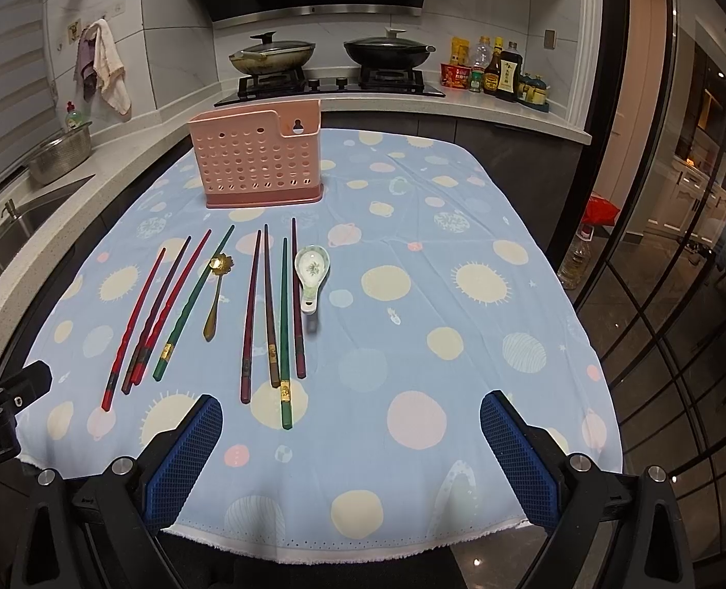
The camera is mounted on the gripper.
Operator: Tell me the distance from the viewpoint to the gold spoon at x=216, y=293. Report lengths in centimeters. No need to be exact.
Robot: I'd estimate 32 cm.
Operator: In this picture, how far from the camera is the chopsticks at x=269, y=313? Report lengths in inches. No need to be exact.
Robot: The camera is 12 in from the chopsticks at x=269, y=313.
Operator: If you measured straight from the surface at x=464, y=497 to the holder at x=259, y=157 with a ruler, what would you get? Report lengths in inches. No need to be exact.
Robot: I'd say 18 in.
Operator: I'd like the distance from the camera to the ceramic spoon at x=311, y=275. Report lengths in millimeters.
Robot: Its depth is about 332 mm.
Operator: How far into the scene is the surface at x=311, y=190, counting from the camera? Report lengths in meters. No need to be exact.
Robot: 0.44 m or so.
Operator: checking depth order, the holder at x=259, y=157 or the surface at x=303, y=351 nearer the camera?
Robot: the surface at x=303, y=351
